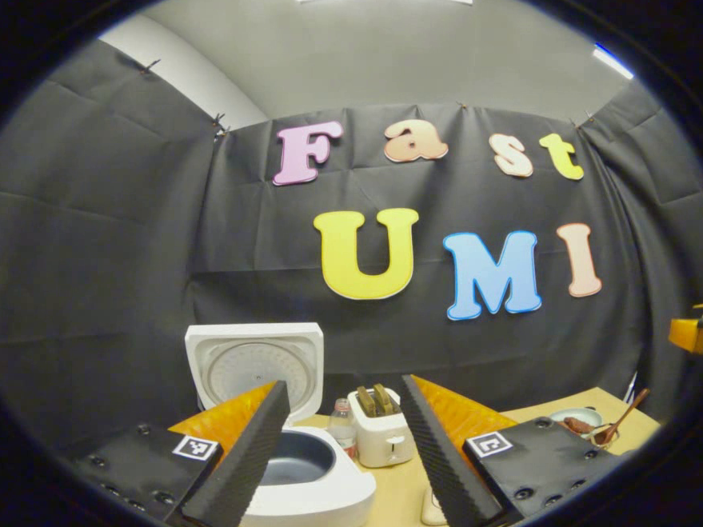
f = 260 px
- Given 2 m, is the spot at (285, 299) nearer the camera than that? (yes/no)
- Yes.
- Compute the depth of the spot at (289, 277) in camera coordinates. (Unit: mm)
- The spot at (289, 277) sits about 878 mm away.
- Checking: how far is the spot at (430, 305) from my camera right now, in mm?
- Depth: 806 mm.
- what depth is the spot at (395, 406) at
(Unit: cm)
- Looks like 54.5 cm.
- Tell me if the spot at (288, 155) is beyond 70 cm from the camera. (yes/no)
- Yes.
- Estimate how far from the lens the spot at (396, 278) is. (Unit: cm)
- I'd say 83.0 cm.
